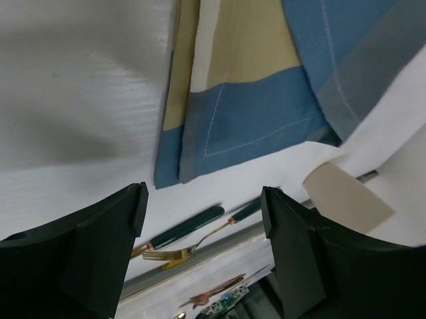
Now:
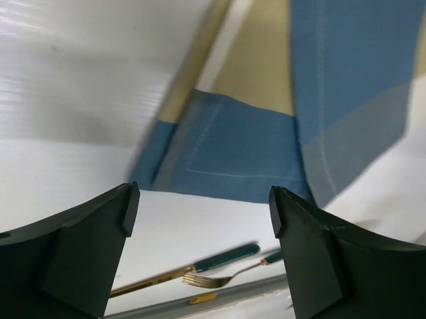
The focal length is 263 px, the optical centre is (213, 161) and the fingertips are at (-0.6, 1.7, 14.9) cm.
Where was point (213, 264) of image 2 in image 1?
[173, 237]
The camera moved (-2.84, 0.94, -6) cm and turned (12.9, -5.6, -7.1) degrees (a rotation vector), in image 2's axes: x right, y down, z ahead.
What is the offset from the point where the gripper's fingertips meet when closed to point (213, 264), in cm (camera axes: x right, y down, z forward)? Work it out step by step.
In image 1: (173, 237)
Lens distortion: small
Without the rotation = (173, 237) rotated by (-12.9, 5.6, 7.1) degrees = (183, 301)
Shift in y = 301 - 264 = 37 px
Pixels from centre = 301 - 161 = 140 px
Depth = (focal length × move down - pixels from centre × move ahead) / shift = (263 × 0.94 - 140 × (-6)) / 37 = (247.22 - (-840)) / 37 = 1087.22 / 37 = 29.4 cm
Right of the camera = (x - centre x) × depth / focal length = (213 - 213) × 29.4 / 263 = 0.0 cm
Down from the camera = (y - centre y) × depth / focal length = (264 - 161) × 29.4 / 263 = 11.5 cm
Offset = (right, down, depth) - fingertips = (0.0, 11.5, 29.4) - (-0.6, 1.7, 14.9) = (0.6, 9.8, 14.5) cm
Between the fingers? no
